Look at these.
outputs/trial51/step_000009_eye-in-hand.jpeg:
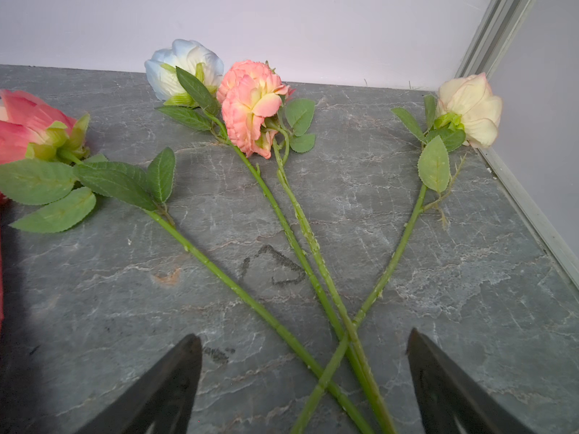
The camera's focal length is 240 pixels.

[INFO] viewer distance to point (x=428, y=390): 8.1 cm
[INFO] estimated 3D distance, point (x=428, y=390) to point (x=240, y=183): 20.4 cm
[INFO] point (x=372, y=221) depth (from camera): 21.5 cm
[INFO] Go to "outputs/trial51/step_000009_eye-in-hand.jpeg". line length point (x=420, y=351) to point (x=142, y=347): 15.7 cm
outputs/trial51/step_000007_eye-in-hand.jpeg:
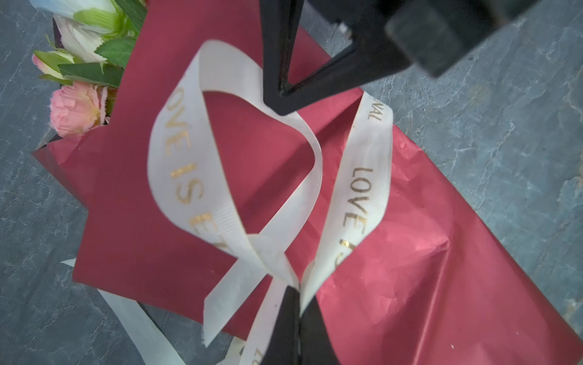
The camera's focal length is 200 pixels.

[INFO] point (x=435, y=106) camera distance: 19.3 cm
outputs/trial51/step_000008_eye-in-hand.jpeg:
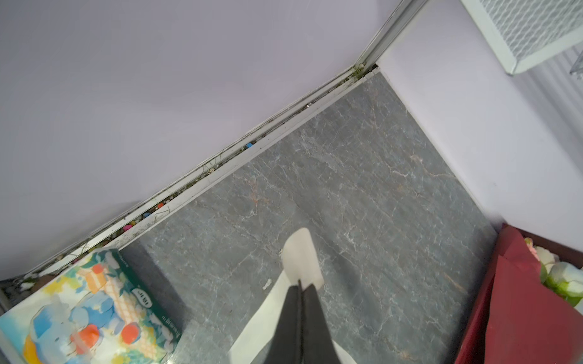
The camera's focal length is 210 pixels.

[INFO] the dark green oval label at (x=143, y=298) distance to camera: 26.5 cm
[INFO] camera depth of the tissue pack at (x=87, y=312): 22.7 cm
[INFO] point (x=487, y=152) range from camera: 45.6 cm
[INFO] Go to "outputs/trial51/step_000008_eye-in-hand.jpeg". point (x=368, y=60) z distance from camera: 51.0 cm
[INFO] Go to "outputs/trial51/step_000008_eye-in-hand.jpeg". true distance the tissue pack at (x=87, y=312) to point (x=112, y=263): 4.7 cm
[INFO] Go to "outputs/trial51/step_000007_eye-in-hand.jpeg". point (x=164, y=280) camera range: 16.9 cm
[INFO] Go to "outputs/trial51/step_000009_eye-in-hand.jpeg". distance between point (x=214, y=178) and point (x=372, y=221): 15.7 cm
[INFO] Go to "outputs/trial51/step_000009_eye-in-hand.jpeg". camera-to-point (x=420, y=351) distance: 8.6 cm
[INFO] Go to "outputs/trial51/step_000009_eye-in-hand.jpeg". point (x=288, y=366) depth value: 15.1 cm
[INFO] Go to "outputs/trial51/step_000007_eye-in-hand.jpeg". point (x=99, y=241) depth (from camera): 16.2 cm
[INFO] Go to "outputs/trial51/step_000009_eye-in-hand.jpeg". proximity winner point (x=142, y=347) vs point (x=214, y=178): point (x=142, y=347)
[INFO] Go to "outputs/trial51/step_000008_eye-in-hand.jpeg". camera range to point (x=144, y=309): 25.4 cm
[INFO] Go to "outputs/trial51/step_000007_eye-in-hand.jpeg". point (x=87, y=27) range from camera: 16.8 cm
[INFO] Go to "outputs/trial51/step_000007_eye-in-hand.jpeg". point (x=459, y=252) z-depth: 14.2 cm
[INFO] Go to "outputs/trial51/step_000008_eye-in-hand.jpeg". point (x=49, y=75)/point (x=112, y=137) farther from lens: point (x=112, y=137)
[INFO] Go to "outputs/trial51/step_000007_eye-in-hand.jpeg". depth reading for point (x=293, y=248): 16.2 cm
